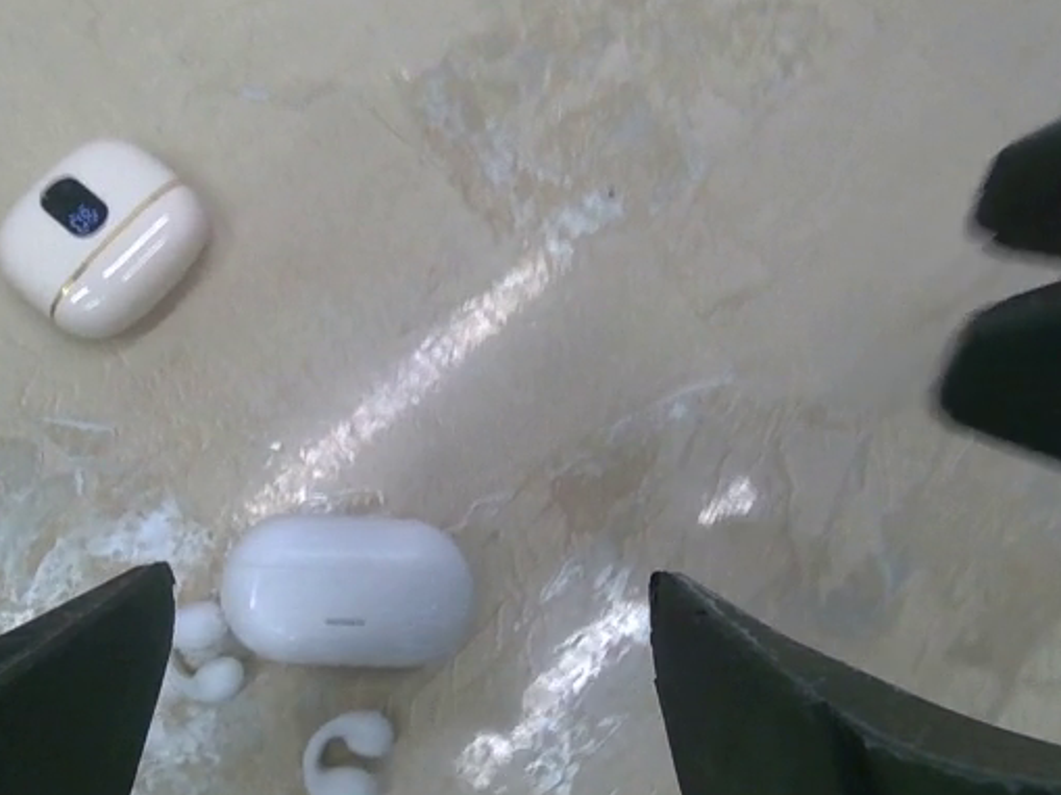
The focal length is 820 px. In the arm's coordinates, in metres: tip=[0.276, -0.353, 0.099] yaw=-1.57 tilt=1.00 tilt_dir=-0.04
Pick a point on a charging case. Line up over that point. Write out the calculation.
Charging case: pixel (322, 589)
Spot straight below the gripper: (400, 581)
Gap right in the picture ≈ -0.020 m
Gap up in the picture ≈ -0.002 m
Picture right, in the arm's axes = (cos(yaw), sin(yaw)) = (cos(-1.57), sin(-1.57)) = (0.001, -1.000)
Picture up, in the arm's axes = (-sin(yaw), cos(yaw)) = (1.000, 0.001)
Move = gap right × picture right + gap up × picture up = -0.020 × (0.001, -1.000) + (-0.002) × (1.000, 0.001) = (-0.002, 0.020) m
Goal = tip + move = (0.276, -0.353) + (-0.002, 0.020) = (0.274, -0.333) m
Distance to move = √((-0.002)² + 0.020²) = 0.02010 m
Lined up before moving (within 0.02 m)? 0.02010 ≥ 0.02, so no
